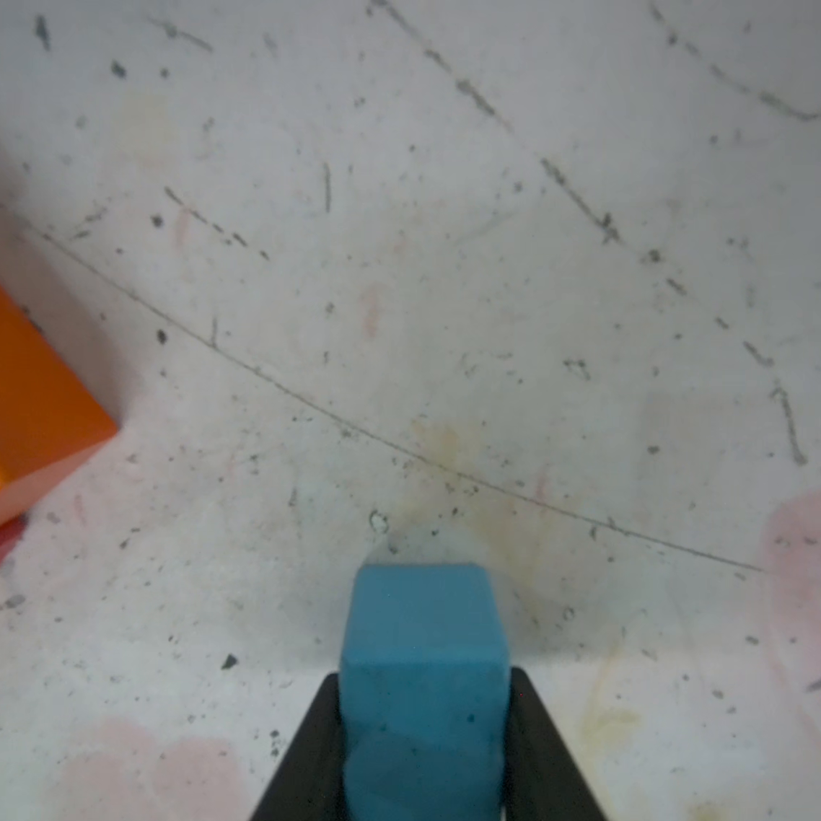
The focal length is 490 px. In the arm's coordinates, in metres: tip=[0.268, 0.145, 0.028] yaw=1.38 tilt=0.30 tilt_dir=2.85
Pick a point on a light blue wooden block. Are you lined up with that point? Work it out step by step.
Light blue wooden block: at (423, 674)
Where the gripper would land: (418, 703)
Gap right in the picture: about 0.000 m
Gap up in the picture: about 0.015 m
Picture right, in the arm's axes = (cos(yaw), sin(yaw)) = (cos(1.38), sin(1.38)) = (0.190, 0.982)
Picture up, in the arm's axes = (-sin(yaw), cos(yaw)) = (-0.982, 0.190)
Move = gap right * picture right + gap up * picture up = 0.000 * (0.190, 0.982) + 0.015 * (-0.982, 0.190) = (-0.015, 0.003) m
New position = tip + move = (0.268, 0.145) + (-0.015, 0.003) = (0.253, 0.148) m
Length of the move = sqrt((-0.015)^2 + 0.003^2) = 0.015 m
Lined up (within 0.02 m)? 0.015 < 0.02, so yes
